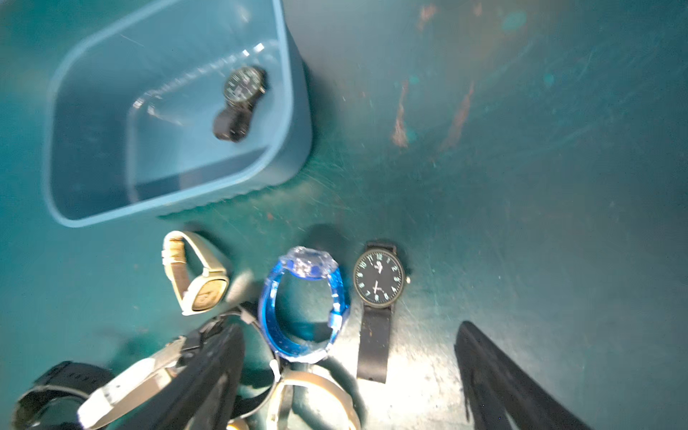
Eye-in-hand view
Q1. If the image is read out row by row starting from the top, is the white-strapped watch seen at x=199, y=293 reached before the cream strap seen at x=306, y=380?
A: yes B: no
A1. A

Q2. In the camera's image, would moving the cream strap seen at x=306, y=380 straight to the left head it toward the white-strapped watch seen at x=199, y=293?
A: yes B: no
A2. A

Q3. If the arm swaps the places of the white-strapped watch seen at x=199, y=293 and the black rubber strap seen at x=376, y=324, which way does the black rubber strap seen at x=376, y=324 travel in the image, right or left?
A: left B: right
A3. A

